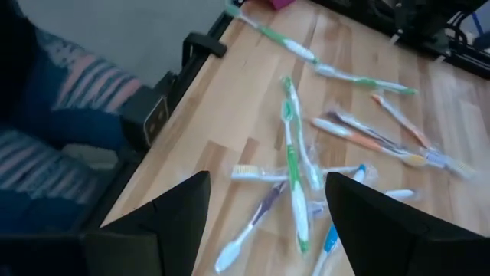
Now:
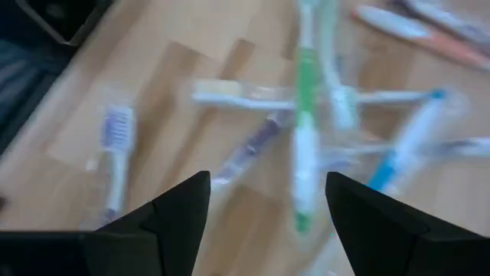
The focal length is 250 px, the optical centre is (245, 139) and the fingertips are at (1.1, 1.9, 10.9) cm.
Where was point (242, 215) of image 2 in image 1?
[263, 247]
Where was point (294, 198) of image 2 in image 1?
[297, 230]
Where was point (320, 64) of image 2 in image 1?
[299, 151]
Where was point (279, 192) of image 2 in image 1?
[283, 231]
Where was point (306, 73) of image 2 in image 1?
[291, 157]
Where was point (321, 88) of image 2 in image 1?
[300, 166]
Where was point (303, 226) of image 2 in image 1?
[304, 247]
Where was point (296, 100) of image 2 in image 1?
[289, 174]
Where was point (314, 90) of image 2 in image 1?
[298, 167]
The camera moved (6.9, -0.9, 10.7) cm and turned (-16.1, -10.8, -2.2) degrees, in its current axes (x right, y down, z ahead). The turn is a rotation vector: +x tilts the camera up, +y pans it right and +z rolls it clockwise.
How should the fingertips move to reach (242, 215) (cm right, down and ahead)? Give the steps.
Same point in image 1: (263, 247)
Lens distortion: small
With the camera's turn undone = (263, 247) rotated by (16.1, 10.8, 2.2) degrees = (306, 174)
Disparity in x = 306 - 242 = 64 px
Pixels from centre = 306 - 245 = 61 px
Depth = (focal length * move right - pixels from centre * move ahead) / disparity = (250 * 6.9 - 61 * 10.7) / 64 = (1725 - 652.7) / 64 = 1072.3 / 64 = 16.8 cm
Right of the camera = (x - centre x) * depth / focal length = (242 - 245) * 16.8 / 250 = -0.2 cm
Down from the camera = (y - centre y) * depth / focal length = (215 - 139) * 16.8 / 250 = 5.1 cm
From the fingertips = (right, down, depth) - fingertips = (-0.2, 5.1, 16.8) - (1.1, 1.9, 10.9) = (-1.3, 3.2, 5.9) cm
Between the fingers? no
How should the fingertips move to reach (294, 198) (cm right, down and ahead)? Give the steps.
Same point in image 1: (297, 230)
Lens distortion: small
With the camera's turn undone = (297, 230) rotated by (16.1, 10.8, 2.2) degrees = (342, 162)
Disparity in x = 342 - 294 = 48 px
Pixels from centre = 342 - 245 = 97 px
Depth = (focal length * move right - pixels from centre * move ahead) / disparity = (250 * 6.9 - 97 * 10.7) / 48 = (1725 - 1037.9) / 48 = 687.1 / 48 = 14.3 cm
Right of the camera = (x - centre x) * depth / focal length = (294 - 245) * 14.3 / 250 = 2.8 cm
Down from the camera = (y - centre y) * depth / focal length = (198 - 139) * 14.3 / 250 = 3.4 cm
From the fingertips = (right, down, depth) - fingertips = (2.8, 3.4, 14.3) - (1.1, 1.9, 10.9) = (1.7, 1.5, 3.4) cm
Between the fingers? no
